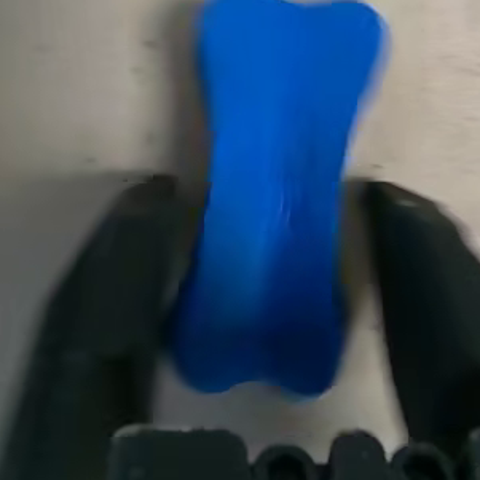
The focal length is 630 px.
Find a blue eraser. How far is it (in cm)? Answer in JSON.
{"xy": [284, 67], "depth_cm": 10.6}
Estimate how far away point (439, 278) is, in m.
0.09
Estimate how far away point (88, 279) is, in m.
0.09
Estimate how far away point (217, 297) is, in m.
0.10
